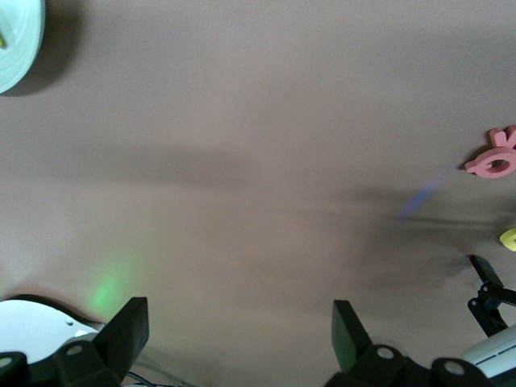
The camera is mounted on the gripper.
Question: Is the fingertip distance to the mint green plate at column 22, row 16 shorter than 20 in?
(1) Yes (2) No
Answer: (1) Yes

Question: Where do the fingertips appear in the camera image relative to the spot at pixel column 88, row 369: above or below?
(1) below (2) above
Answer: (2) above

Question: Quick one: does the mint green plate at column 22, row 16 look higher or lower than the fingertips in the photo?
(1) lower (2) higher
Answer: (2) higher

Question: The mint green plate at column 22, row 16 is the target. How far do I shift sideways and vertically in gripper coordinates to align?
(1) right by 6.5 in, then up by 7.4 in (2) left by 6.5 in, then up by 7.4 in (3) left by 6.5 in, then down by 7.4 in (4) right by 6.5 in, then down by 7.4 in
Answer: (2) left by 6.5 in, then up by 7.4 in

